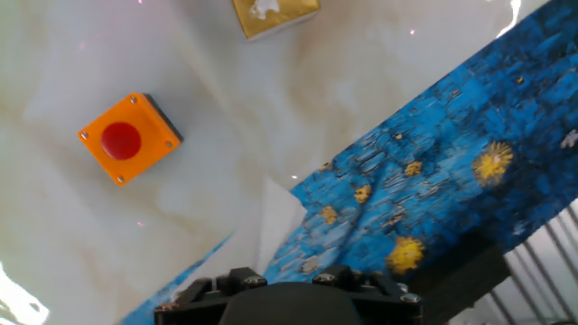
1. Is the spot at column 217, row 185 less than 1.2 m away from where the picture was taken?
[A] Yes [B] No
[A] Yes
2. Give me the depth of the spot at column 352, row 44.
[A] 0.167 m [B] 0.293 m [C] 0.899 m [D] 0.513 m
[D] 0.513 m
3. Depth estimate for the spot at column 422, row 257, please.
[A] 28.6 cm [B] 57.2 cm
[B] 57.2 cm
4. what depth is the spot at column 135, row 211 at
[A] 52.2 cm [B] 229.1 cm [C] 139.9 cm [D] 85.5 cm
[A] 52.2 cm
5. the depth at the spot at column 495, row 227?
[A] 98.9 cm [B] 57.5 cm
[B] 57.5 cm
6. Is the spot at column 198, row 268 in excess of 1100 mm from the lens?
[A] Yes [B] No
[B] No
